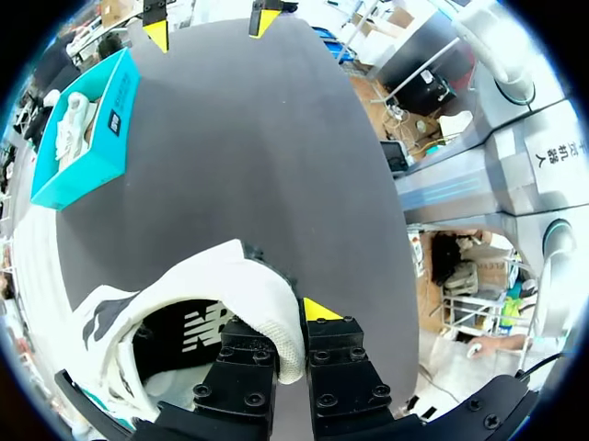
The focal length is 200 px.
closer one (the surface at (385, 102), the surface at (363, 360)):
The surface at (363, 360).
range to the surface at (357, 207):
43 cm.
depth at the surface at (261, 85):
40 cm.
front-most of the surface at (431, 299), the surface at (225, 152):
The surface at (225, 152).
